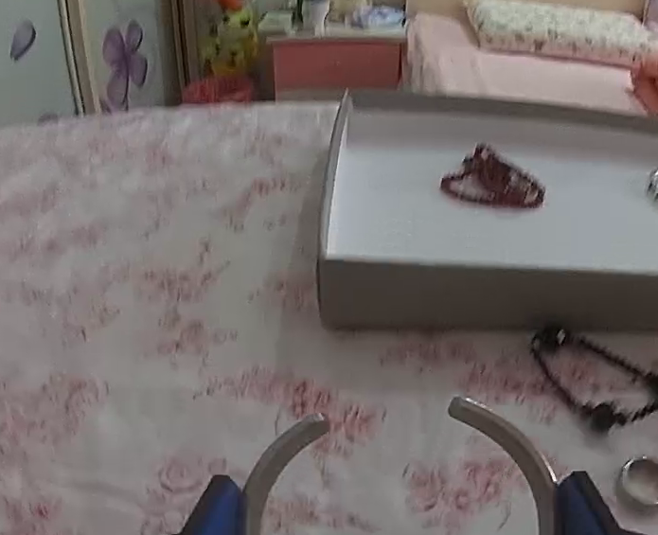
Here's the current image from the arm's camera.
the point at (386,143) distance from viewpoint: 387 millimetres
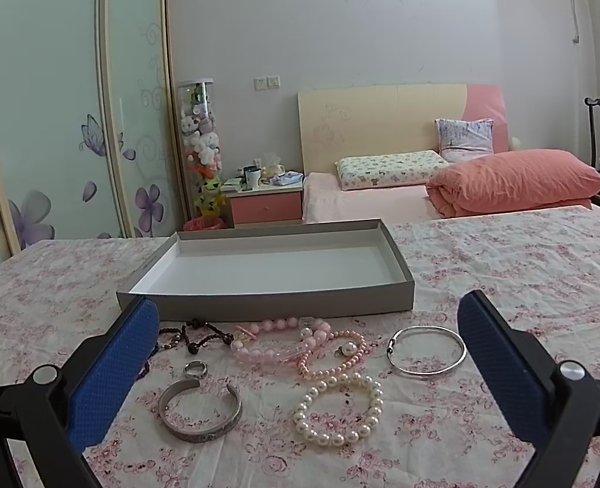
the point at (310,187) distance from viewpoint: 2105 millimetres
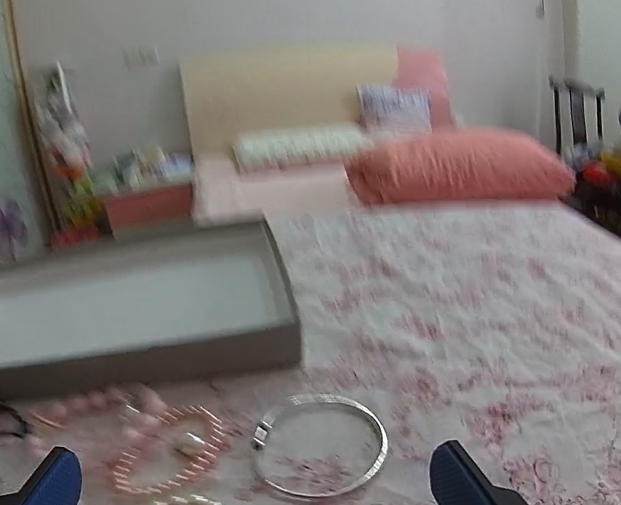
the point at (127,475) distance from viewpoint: 181 millimetres
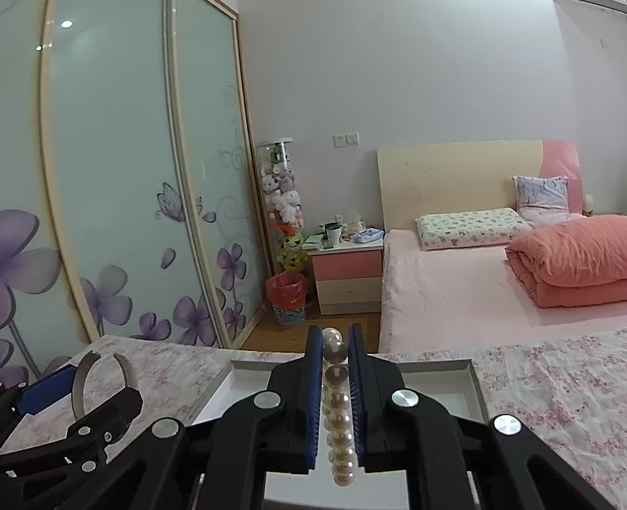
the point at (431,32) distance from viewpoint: 1787 millimetres
